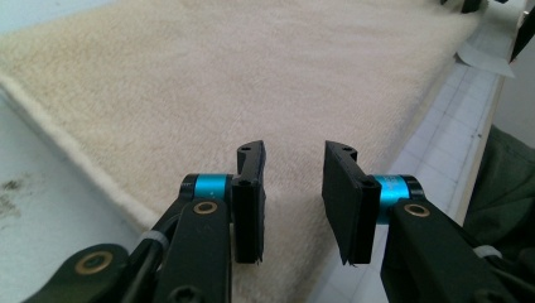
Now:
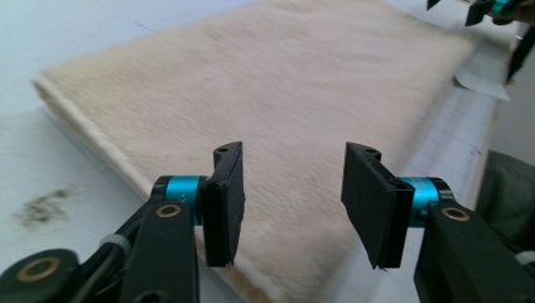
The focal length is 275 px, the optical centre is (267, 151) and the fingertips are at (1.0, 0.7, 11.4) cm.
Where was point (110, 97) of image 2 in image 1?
[62, 75]
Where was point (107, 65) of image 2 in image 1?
[60, 36]
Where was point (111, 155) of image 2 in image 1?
[59, 142]
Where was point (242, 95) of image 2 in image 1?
[219, 73]
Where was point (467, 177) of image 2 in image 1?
[465, 162]
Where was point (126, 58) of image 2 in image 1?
[84, 29]
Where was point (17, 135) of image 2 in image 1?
out of view
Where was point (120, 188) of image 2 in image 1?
[82, 178]
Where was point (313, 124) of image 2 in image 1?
[299, 105]
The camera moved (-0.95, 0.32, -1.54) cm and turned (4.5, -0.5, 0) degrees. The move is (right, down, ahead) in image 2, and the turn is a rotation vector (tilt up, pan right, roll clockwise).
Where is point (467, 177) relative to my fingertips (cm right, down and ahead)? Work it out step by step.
Same point in image 1: (465, 162)
Lens distortion: small
With the camera's turn undone = (465, 162) rotated by (-4.5, 0.5, 0) degrees = (470, 184)
Shift in y = 184 - 177 = 7 px, too small to triangulate
Estimated depth ~ 18.8 cm
Right of the camera = (x - centre x) * depth / focal length = (467 - 267) * 18.8 / 275 = 13.7 cm
Down from the camera = (y - centre y) * depth / focal length = (177 - 151) * 18.8 / 275 = 1.8 cm
From the fingertips = (right, down, depth) - fingertips = (13.7, 1.8, 18.8) - (1.0, 0.7, 11.4) = (12.7, 1.1, 7.4) cm
Between the fingers? no
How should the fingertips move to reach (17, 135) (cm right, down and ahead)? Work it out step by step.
Same point in image 1: out of view, so can't triangulate
Estimated depth ~ 15.6 cm
Right of the camera ~ -14.4 cm
Down from the camera ~ -0.9 cm
From the fingertips = (right, down, depth) - fingertips = (-14.4, -0.9, 15.6) - (1.0, 0.7, 11.4) = (-15.4, -1.6, 4.2) cm
Between the fingers? no
